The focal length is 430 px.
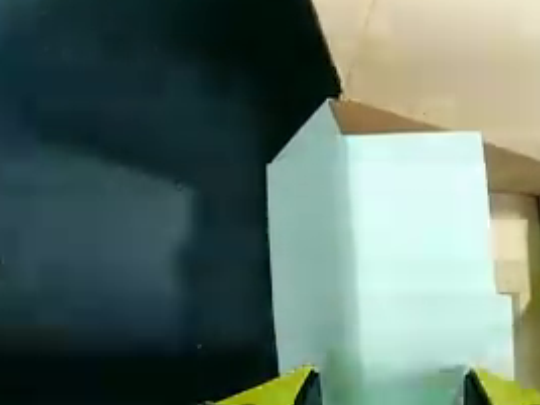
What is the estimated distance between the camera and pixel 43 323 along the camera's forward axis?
10.9 cm

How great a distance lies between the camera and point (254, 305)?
0.458 feet

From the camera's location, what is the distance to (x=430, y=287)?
4.04 inches

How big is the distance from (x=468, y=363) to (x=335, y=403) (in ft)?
0.126

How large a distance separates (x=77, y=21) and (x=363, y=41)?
9.5 centimetres

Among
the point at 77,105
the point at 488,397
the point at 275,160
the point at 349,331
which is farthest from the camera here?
the point at 275,160

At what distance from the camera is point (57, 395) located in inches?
4.16

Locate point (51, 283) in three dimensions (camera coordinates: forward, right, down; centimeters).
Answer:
(11.2, -6.6, 2.2)

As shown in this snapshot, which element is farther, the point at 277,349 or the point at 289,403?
the point at 277,349

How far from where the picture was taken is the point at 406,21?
0.114m

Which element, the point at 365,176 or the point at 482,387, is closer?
the point at 482,387

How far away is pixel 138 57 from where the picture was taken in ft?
0.438

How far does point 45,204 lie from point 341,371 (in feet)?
0.316

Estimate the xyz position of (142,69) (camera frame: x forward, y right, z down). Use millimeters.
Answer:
(134, -45, -43)

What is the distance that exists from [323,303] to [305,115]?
7.7 cm

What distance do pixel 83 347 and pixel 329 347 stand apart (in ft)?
0.238

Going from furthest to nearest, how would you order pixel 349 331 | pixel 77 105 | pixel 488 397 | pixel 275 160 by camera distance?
pixel 275 160 > pixel 77 105 > pixel 349 331 > pixel 488 397

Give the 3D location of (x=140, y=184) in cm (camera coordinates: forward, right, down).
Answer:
(12.9, -4.1, -0.6)

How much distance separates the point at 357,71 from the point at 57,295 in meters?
0.108

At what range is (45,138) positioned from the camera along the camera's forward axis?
117 mm

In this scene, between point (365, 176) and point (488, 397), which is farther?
point (365, 176)

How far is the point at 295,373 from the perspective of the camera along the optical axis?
0.110m

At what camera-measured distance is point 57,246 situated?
0.115 metres
